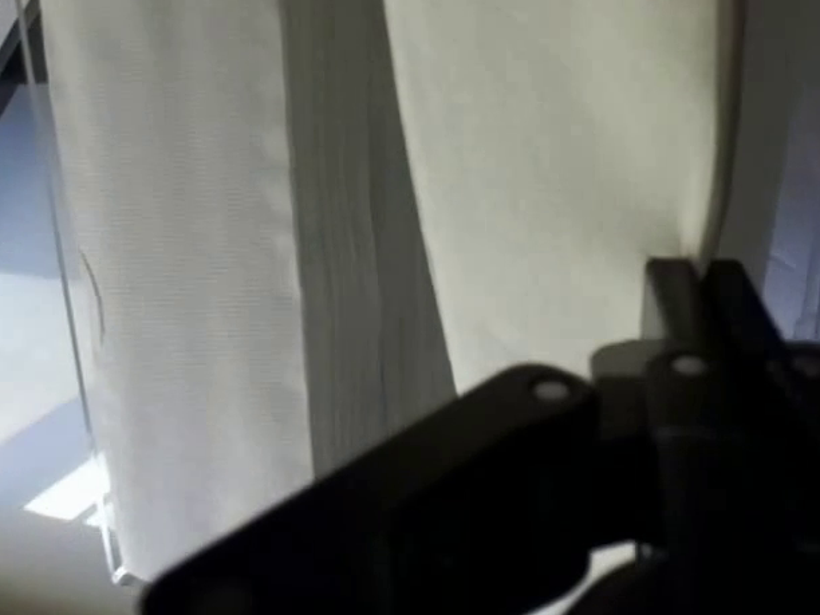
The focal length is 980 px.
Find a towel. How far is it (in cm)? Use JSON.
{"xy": [548, 6], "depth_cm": 16.3}
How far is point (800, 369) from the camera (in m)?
0.13
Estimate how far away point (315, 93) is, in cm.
25.1
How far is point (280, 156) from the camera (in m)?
0.25
